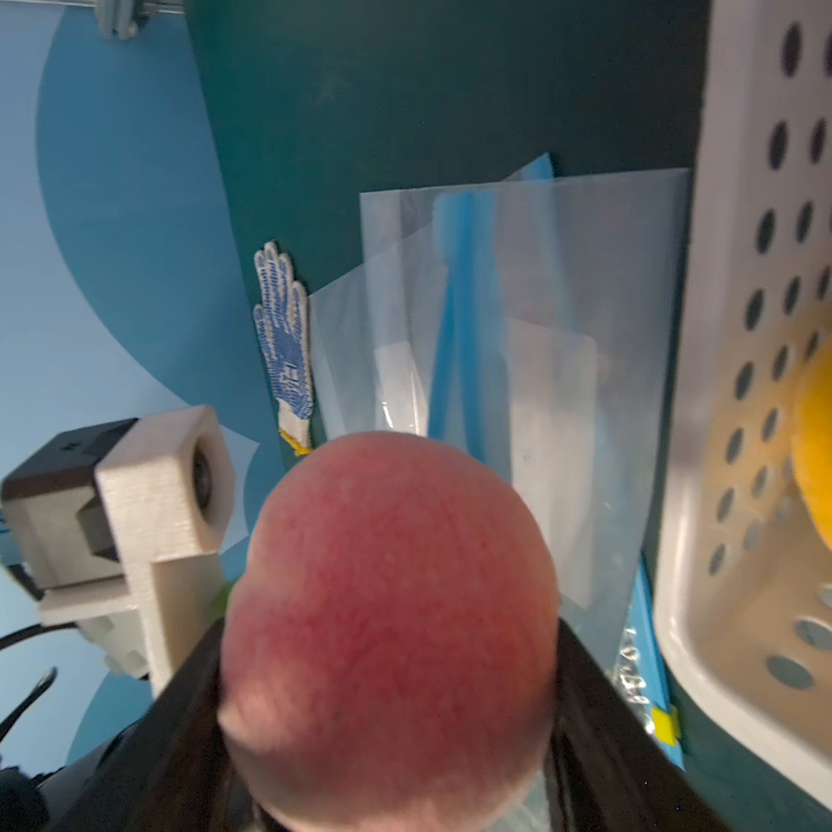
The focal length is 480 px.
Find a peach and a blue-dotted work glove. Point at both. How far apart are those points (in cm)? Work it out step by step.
Peach: at (385, 714), depth ≈ 6.9 cm
Blue-dotted work glove: at (280, 311), depth ≈ 52.9 cm
Gap in the image plane ≈ 15.4 cm
Depth gap = 52.9 - 6.9 = 46.0 cm
Straight-line distance = sqrt(gap in the image plane^2 + depth gap^2) = sqrt(15.4^2 + 46.0^2) = 48.5 cm
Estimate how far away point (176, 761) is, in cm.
6.6
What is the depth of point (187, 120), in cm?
62.4
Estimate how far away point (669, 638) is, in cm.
11.7
